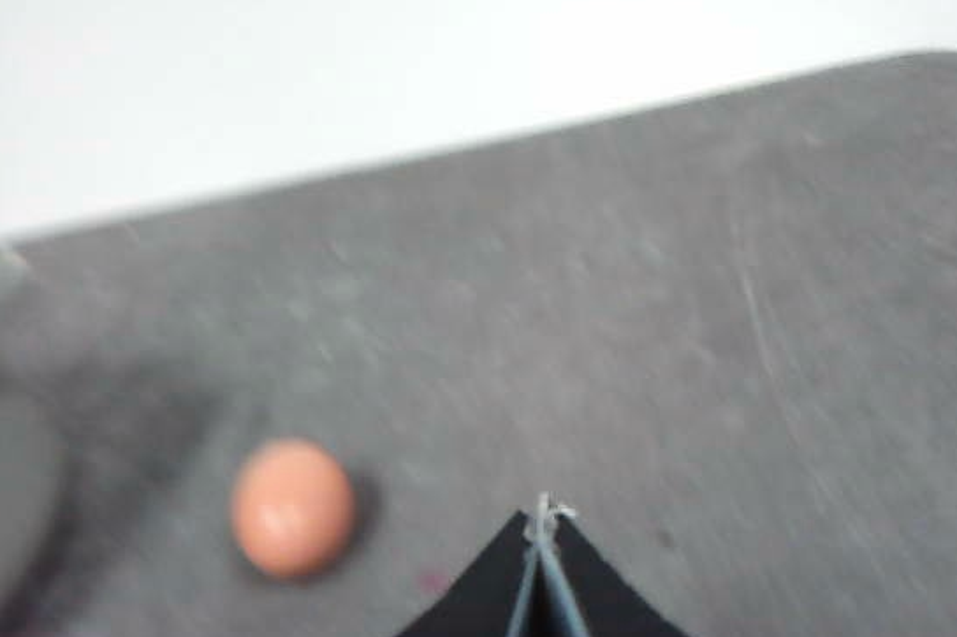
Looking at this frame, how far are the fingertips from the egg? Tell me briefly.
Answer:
About 18.9 cm from the egg.
